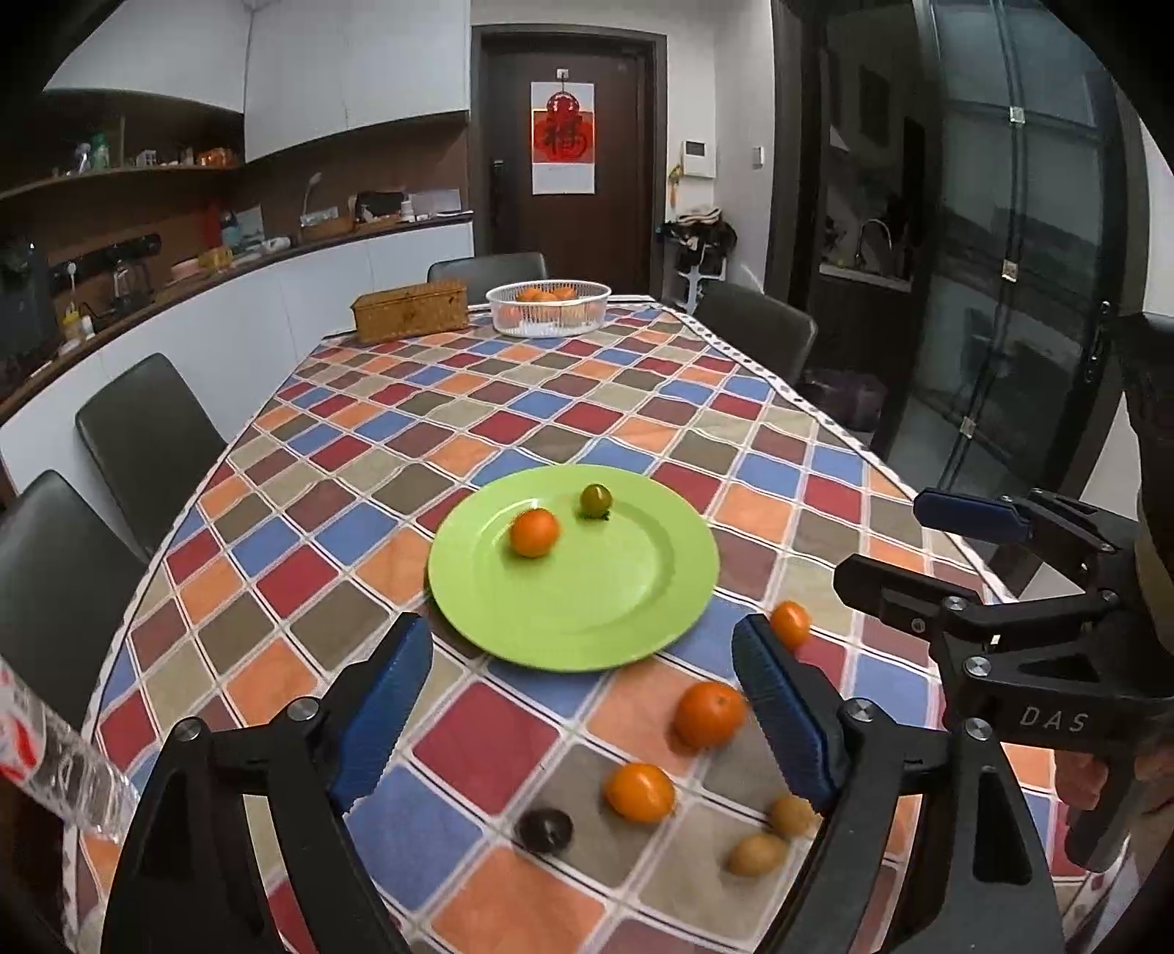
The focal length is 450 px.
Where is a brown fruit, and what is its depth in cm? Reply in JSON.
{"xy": [756, 856], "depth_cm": 15.9}
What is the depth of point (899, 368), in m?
1.22
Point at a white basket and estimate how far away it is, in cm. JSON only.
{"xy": [523, 319], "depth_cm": 82.9}
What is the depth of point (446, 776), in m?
0.22
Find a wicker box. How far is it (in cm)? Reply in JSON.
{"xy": [438, 306], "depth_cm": 87.9}
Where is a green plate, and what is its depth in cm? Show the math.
Position in the image: (621, 584)
Endpoints: (428, 568), (717, 568)
Span in pixels = 717 - 428 = 289 px
Real span ~ 21.9 cm
Depth = focal length * real span / span in pixels = 450 * 21.9 / 289 = 34.1 cm
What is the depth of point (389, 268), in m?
1.65
